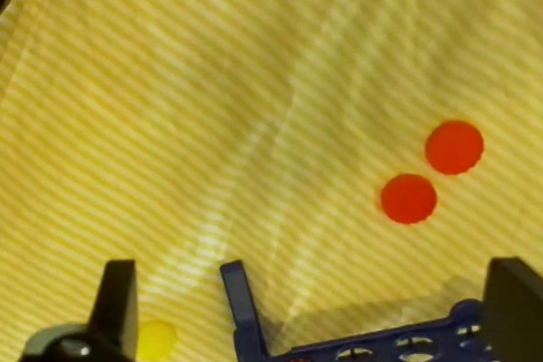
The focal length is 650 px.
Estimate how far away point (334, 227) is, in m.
0.40
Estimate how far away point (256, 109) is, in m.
0.37
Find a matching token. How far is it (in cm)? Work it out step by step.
Position in the image: (455, 147)
Edge pixels: (425, 147), (484, 147)
Apparent size = 484 - 425 = 59 px
Actual size ≈ 3.4 cm
Depth = focal length · actual size / apparent size = 650 · 3.4 / 59 = 37.5 cm
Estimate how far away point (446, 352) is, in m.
0.36
